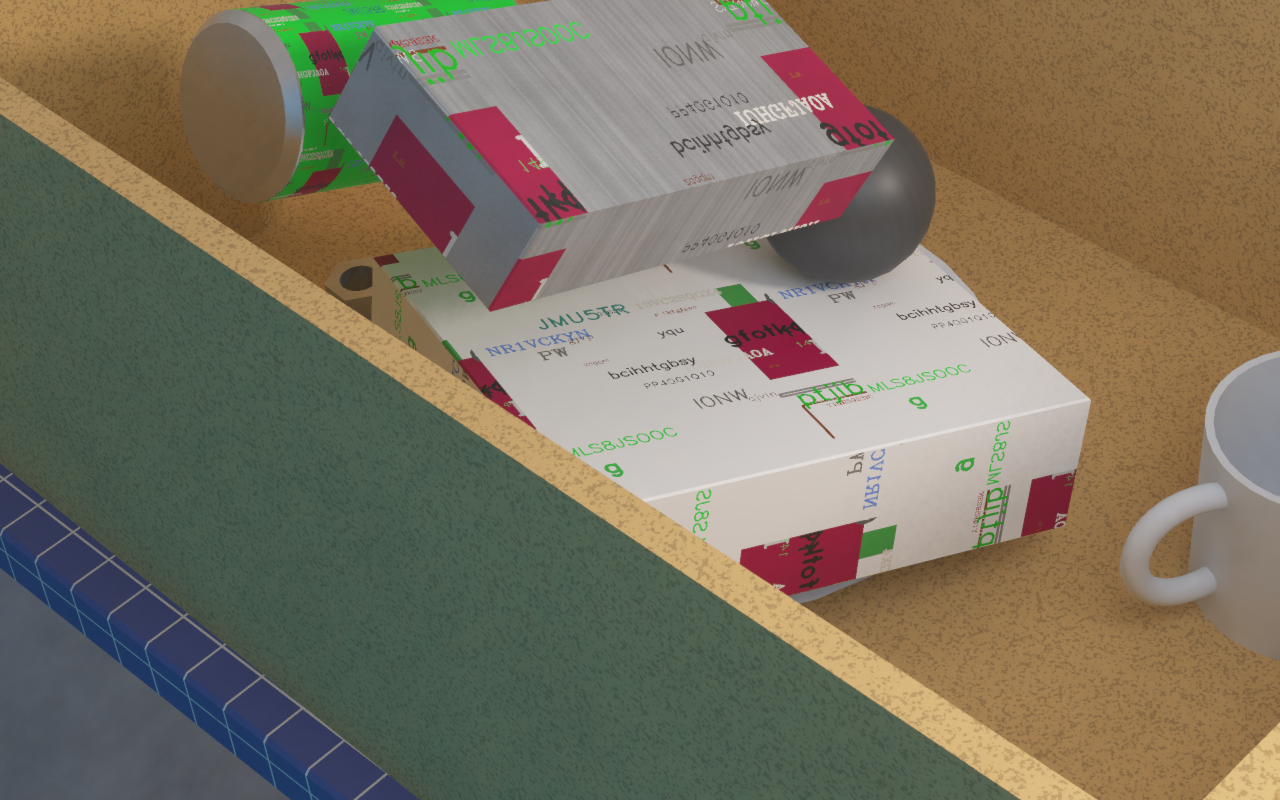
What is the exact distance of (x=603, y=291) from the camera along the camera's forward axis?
940 millimetres

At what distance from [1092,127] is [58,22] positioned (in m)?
0.416

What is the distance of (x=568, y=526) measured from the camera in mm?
702

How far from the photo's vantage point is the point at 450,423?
2.364ft

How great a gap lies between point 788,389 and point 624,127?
126 mm

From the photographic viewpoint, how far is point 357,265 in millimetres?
1088

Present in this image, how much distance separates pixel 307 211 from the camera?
3.739 feet

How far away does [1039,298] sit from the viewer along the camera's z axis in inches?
41.88

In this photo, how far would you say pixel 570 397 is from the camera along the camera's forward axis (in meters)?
0.877

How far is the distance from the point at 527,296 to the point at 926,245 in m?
0.340

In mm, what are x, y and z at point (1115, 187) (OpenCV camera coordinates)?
(196, -88, 1058)

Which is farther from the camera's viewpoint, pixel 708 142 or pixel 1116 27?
pixel 1116 27

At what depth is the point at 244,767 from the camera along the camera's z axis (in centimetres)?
167.1

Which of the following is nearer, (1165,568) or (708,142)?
(708,142)

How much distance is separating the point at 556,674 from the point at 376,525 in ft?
0.263

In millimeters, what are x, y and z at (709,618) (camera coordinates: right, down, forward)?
(18, 57, 672)

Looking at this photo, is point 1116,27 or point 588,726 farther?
point 1116,27
